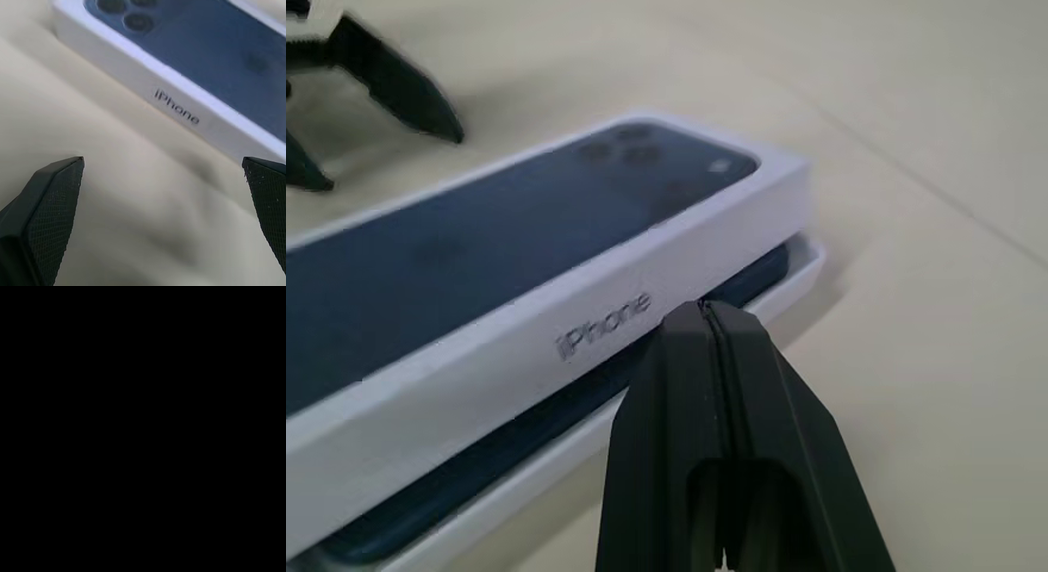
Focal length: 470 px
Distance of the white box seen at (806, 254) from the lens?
15.2 cm
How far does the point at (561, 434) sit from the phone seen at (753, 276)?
6.6 cm
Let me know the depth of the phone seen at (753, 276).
13.3 cm
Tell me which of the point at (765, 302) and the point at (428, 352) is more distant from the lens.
the point at (765, 302)
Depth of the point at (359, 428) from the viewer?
8.4 cm
